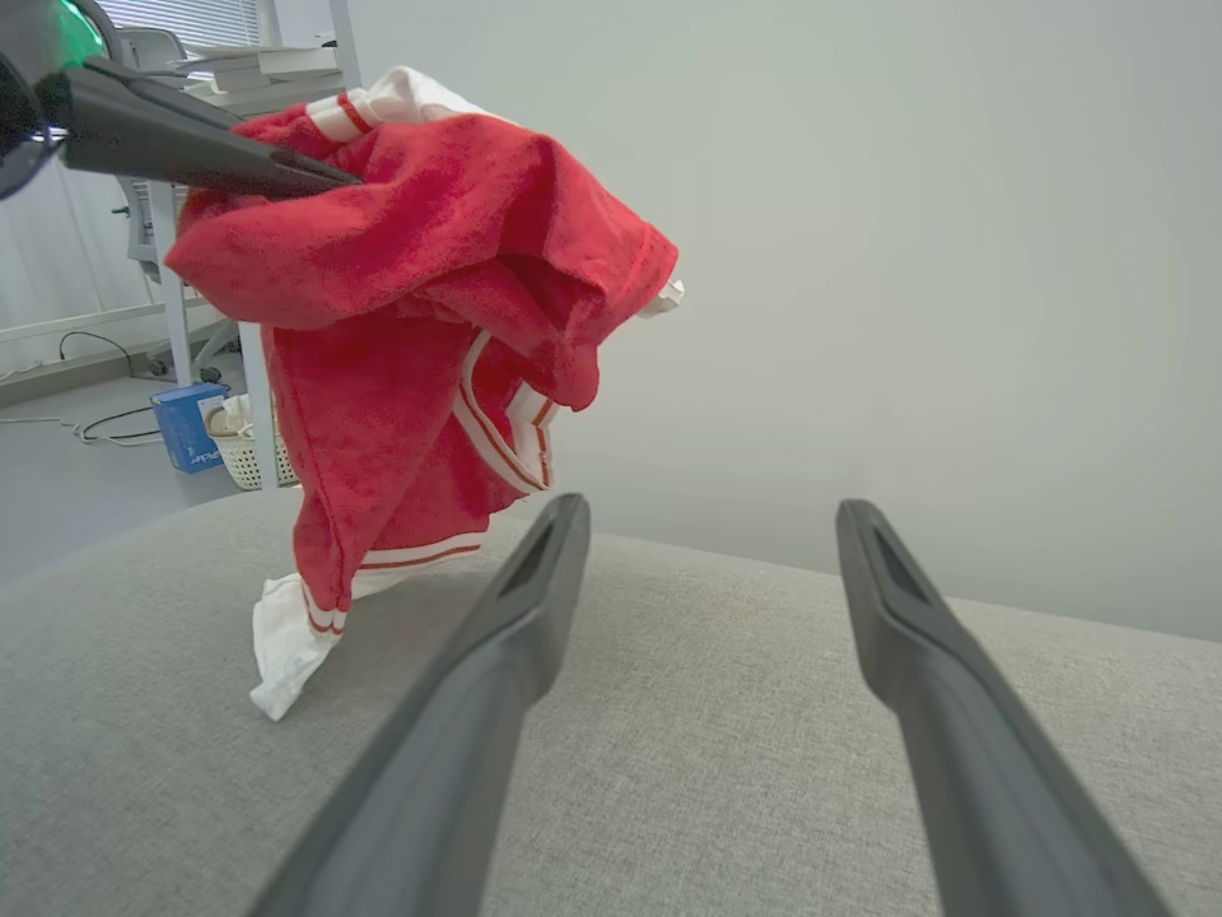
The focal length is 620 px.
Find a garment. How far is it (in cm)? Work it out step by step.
Pixel: (411, 344)
Edge pixels: (223, 192), (497, 512)
Size in the image = √((497 − 223)² + (512 − 192)²) = 421 px
Actual size ≈ 16.4 cm
Distance from the camera = focal length × actual size ÷ size in the image = 620 × 16.4 ÷ 421 = 24.2 cm
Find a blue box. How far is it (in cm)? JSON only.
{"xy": [189, 427], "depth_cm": 152.1}
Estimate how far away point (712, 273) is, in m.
0.580
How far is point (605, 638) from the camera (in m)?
0.340
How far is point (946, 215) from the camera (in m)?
0.481
